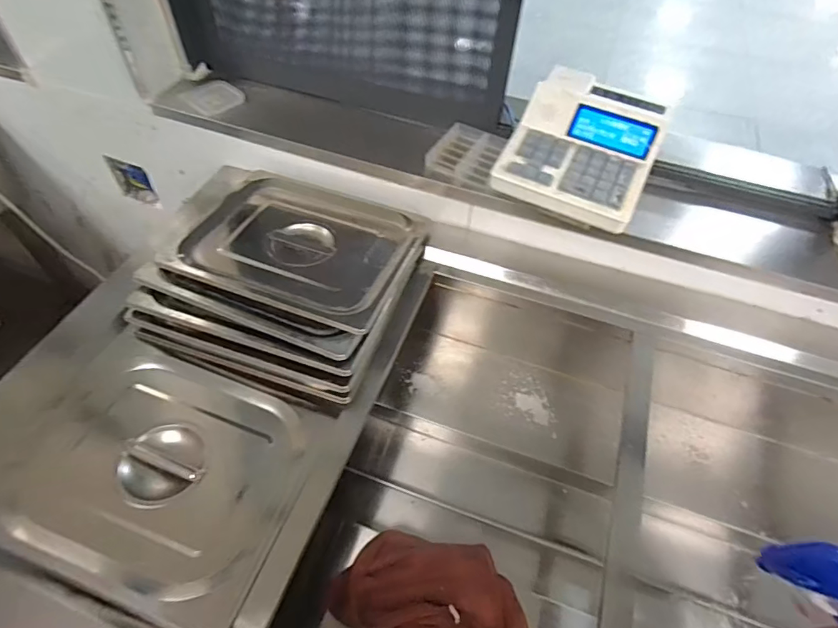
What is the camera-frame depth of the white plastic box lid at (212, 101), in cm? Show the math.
Edges: (180, 96), (245, 99)
Actual size parallel to the image plane ≈ 11.5 cm
Size in pixels = √((245 − 180)² + (99 − 96)²) = 65 px
Focal length ≈ 490 px
Depth = focal length × actual size ÷ size in pixels = 490 × 11.5 ÷ 65 = 86.7 cm
